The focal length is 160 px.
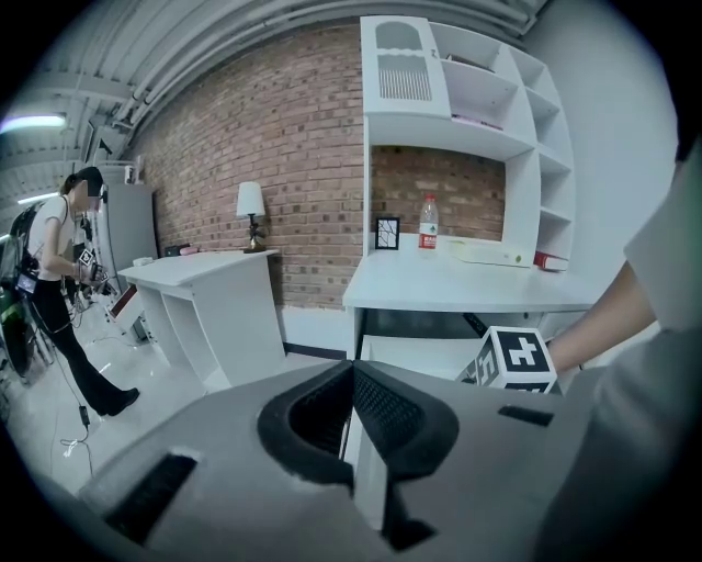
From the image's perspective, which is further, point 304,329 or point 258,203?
point 304,329

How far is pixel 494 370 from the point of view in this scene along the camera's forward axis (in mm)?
123

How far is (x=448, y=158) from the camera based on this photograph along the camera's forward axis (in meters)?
0.661

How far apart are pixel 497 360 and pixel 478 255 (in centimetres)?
51.6

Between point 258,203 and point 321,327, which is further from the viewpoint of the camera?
point 321,327

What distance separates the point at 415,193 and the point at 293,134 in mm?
756

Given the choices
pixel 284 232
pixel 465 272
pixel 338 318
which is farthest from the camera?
pixel 338 318

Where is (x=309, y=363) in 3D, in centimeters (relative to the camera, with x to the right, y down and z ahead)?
(-29.1, 58.7, 107.8)

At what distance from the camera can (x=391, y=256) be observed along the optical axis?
1.970 feet

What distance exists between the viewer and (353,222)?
2.772ft

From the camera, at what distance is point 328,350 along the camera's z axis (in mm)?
1099

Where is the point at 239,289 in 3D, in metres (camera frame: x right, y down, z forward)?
(-0.507, 0.039, 0.670)

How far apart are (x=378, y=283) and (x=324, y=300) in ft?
2.462

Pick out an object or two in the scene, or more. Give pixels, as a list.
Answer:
- standing person [56,296]

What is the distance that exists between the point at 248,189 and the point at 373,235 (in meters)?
0.691

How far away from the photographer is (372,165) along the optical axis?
28.87 inches

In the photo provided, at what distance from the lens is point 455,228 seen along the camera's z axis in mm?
771

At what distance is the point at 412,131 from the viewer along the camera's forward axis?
1.655ft
